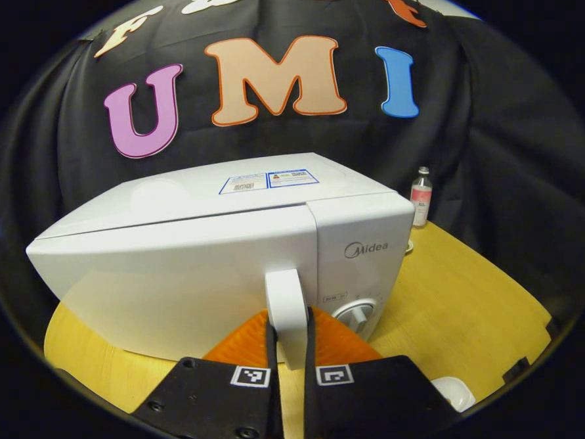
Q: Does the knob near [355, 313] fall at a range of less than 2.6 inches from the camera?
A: nope
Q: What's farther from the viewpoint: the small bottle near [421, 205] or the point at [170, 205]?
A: the small bottle near [421, 205]
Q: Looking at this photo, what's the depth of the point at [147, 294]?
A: around 4.7 inches
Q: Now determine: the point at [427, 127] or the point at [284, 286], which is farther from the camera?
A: the point at [427, 127]
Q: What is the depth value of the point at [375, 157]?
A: around 21.2 inches
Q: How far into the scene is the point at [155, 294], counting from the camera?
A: around 4.7 inches
